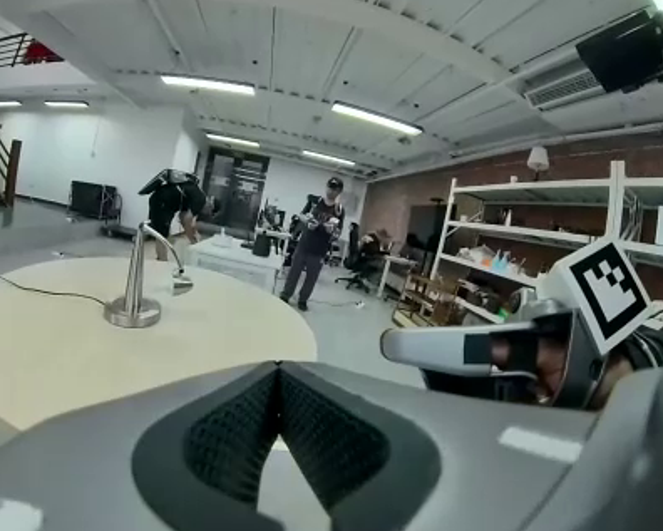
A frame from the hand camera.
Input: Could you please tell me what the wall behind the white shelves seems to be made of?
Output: The wall seems to be made of brick.
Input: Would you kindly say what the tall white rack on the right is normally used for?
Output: It is normally used for storing items on its shelves.
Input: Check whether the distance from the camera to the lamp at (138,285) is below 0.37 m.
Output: No
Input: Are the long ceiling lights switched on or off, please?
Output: Switched on
